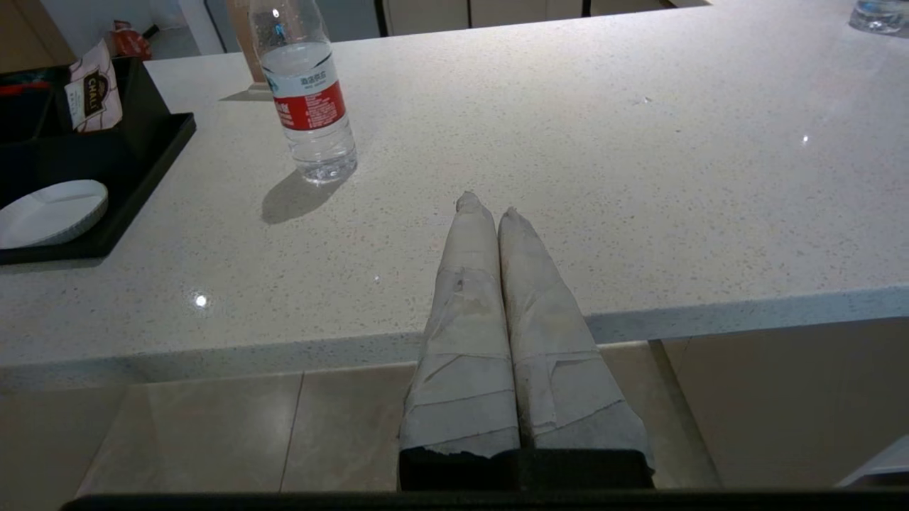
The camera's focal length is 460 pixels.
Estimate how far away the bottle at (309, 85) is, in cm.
41.2
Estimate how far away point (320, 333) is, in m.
0.33
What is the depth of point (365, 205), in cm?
43.5
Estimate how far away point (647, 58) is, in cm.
61.3
